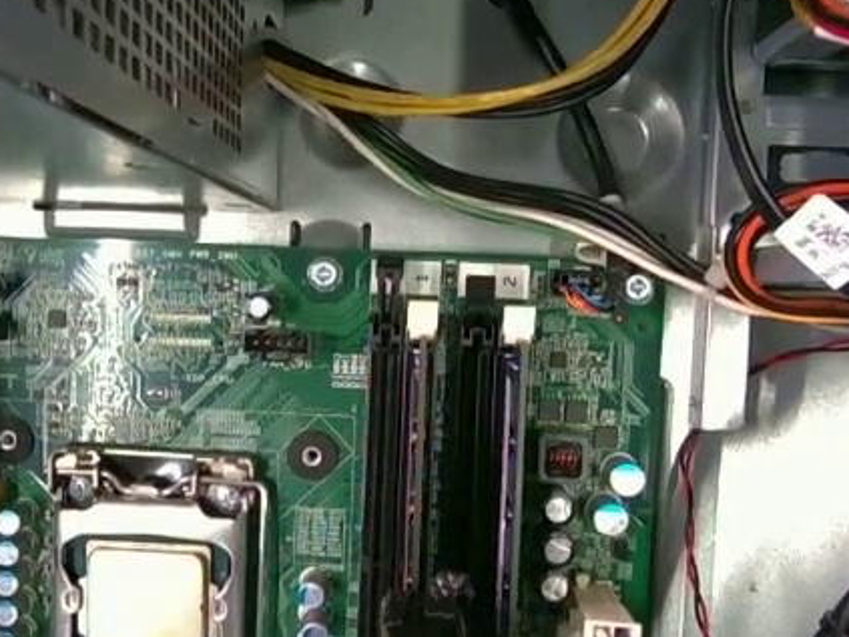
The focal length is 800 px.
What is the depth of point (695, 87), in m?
0.190
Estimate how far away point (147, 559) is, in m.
0.187
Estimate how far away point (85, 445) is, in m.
0.192
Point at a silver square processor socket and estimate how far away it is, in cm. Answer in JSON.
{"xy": [143, 617], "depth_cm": 18.8}
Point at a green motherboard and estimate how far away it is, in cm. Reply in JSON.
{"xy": [63, 487], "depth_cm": 19.1}
